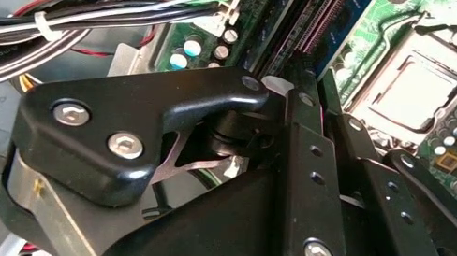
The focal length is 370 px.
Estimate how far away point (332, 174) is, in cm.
9.2
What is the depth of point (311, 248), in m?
0.068
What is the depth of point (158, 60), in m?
0.183
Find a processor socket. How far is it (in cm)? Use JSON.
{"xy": [417, 88], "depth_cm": 18.3}
